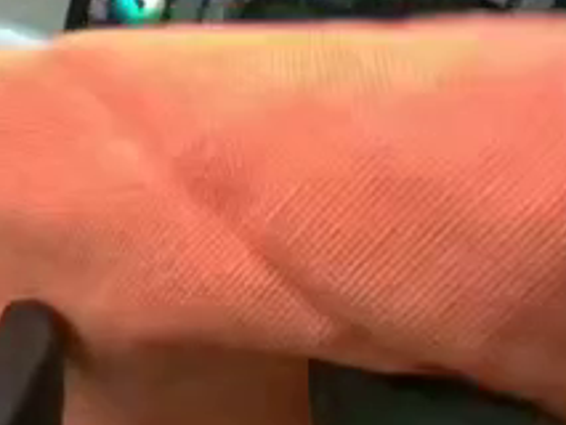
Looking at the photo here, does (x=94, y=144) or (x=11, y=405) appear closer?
(x=11, y=405)

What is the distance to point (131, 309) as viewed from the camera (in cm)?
9.2

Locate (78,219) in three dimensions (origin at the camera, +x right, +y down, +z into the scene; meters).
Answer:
(-0.023, 0.001, 0.092)

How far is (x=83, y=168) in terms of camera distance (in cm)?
9.3

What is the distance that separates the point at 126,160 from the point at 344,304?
0.028 meters

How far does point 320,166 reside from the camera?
0.083 m

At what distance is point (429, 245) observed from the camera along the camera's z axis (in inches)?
3.11

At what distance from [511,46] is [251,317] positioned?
0.035 metres

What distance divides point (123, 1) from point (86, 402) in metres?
1.966

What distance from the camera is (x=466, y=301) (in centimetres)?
7.8

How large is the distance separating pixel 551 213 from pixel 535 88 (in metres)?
0.012

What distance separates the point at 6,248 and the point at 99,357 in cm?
1.7

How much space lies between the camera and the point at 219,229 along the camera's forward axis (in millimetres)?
87

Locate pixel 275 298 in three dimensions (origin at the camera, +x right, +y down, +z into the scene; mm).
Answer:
(-1, 8, 85)

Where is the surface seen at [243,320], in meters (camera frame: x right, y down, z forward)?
(-0.004, 0.011, 0.087)

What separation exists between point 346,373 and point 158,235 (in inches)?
0.95

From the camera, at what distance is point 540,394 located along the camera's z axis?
0.082 m

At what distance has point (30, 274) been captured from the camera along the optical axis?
0.098 meters

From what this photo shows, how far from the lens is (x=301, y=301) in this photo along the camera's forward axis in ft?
0.276
